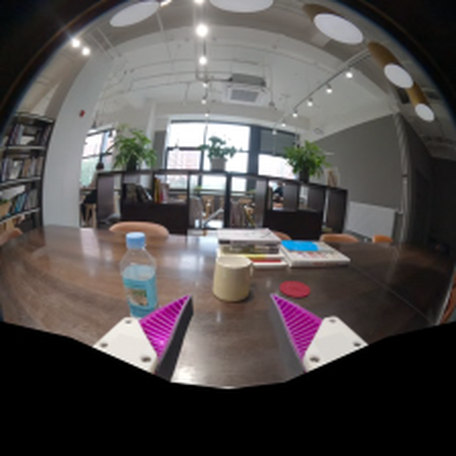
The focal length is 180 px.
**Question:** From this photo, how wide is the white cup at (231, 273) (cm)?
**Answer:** 7.8

